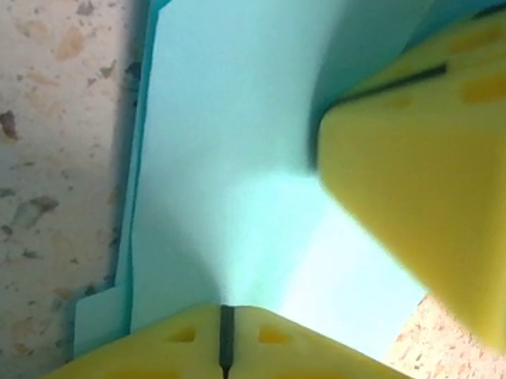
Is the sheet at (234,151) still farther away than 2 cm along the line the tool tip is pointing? No.
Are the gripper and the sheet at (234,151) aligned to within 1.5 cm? No.
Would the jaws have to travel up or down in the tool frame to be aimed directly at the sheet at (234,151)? Up.
